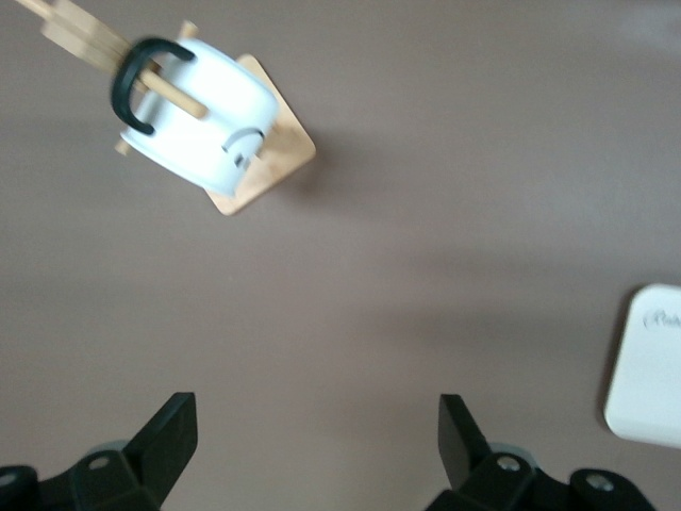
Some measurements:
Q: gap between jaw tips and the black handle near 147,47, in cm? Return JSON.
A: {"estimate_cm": 24.2}
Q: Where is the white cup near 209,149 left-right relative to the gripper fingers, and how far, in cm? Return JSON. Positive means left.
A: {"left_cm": 8.7}
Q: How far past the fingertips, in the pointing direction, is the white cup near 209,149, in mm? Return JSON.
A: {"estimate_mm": 143}
